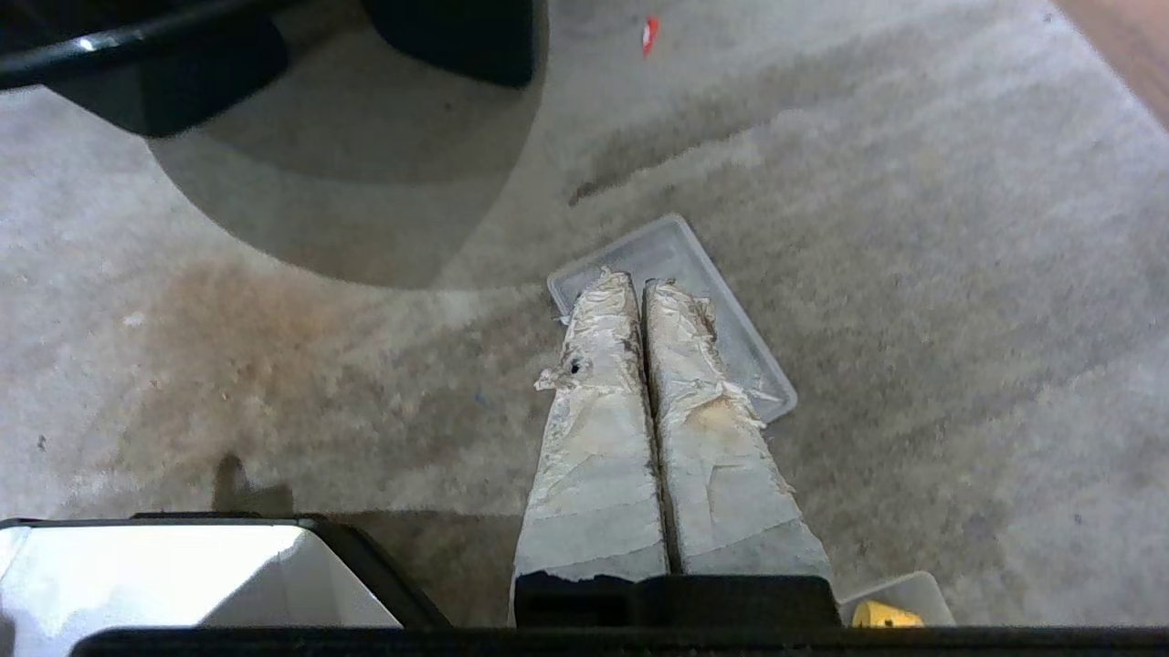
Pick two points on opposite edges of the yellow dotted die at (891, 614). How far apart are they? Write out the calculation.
Real size ≈ 5.3 cm
Edges: (854, 614), (914, 614)
Size in pixels = 914 − 854 = 60 px
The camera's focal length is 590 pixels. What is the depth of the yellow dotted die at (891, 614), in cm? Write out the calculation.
Distance from the camera = focal length × real size / size in pixels = 590 × 5.3 / 60 = 52.1 cm
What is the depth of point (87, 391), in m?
0.717
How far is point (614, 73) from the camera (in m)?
0.809
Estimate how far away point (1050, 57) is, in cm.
77.5
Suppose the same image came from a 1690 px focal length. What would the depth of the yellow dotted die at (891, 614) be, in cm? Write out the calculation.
Distance from the camera = focal length × real size / size in pixels = 1690 × 5.3 / 60 = 149.3 cm
